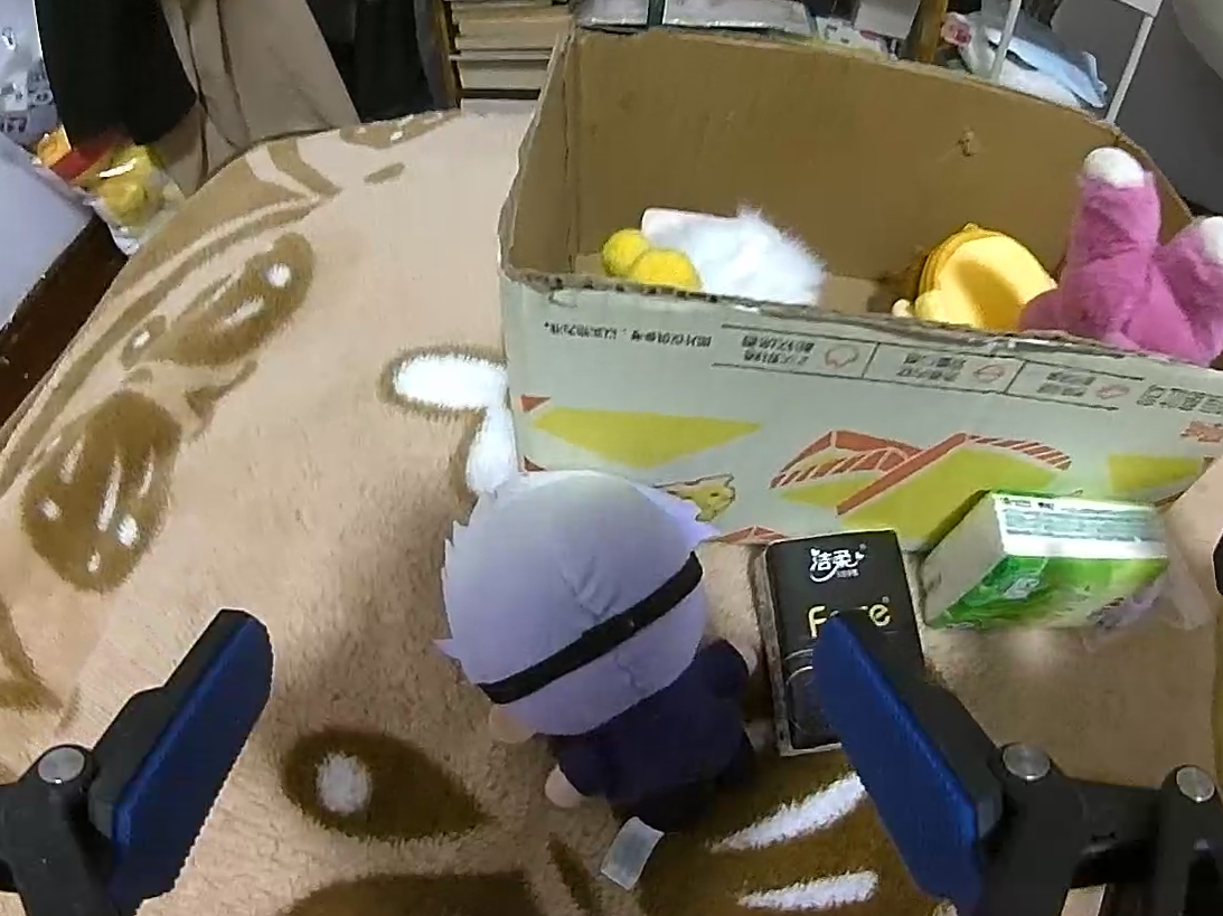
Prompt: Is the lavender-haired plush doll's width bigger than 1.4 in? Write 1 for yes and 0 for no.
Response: 1

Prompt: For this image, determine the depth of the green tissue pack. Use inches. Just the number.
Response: 6.1

